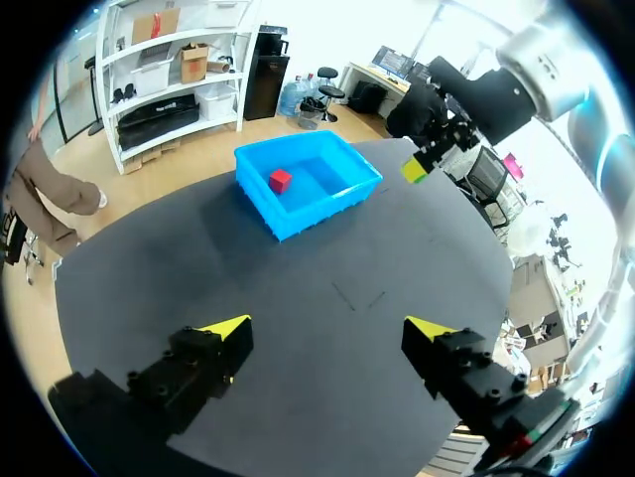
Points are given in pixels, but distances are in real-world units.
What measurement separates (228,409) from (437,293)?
1.328ft

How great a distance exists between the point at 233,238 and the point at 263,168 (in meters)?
0.152

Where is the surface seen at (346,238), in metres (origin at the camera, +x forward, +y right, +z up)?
(0.364, 0.035, 0.007)

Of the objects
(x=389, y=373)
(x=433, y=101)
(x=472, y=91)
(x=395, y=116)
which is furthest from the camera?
(x=395, y=116)

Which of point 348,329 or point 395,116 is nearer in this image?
point 348,329

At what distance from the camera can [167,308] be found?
0.690ft

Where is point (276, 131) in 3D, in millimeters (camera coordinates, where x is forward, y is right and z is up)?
(1659, -458, 1006)

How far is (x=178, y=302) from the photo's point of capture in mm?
221

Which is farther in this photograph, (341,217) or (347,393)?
(341,217)

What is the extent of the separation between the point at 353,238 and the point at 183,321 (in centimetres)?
30.4

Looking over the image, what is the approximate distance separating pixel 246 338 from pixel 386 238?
344mm

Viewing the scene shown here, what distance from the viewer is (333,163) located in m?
0.443

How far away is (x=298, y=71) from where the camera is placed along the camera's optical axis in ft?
5.179

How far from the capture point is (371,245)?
1.227 ft

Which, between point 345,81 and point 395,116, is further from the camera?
point 345,81

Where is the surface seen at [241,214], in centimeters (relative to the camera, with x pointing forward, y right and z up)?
(32.3, -14.1, 4.8)

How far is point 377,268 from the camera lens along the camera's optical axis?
353 mm

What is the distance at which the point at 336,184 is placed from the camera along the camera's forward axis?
42.6 cm

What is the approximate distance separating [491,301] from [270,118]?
2170 mm

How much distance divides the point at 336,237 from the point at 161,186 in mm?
1357

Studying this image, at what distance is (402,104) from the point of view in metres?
1.512

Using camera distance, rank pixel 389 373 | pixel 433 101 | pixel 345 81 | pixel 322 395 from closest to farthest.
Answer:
pixel 322 395
pixel 389 373
pixel 433 101
pixel 345 81

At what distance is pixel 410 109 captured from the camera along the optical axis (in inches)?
58.08
